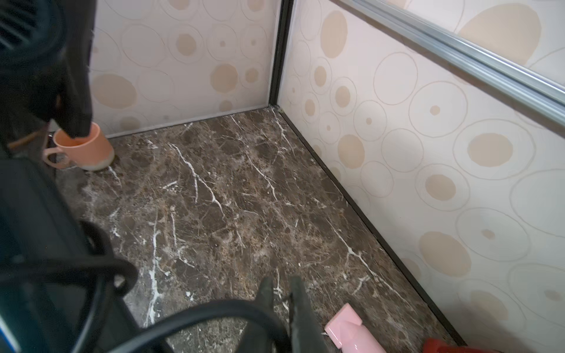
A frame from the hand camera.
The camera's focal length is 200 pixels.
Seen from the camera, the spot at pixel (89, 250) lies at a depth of 0.077 m.
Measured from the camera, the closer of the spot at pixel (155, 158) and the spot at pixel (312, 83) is the spot at pixel (155, 158).
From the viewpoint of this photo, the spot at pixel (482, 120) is 0.348 m away.
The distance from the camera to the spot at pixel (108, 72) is 0.549 m.
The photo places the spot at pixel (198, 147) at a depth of 0.646 m.
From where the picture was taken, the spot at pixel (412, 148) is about 0.465 m away.
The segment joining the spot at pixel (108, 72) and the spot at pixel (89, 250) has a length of 0.691 m.
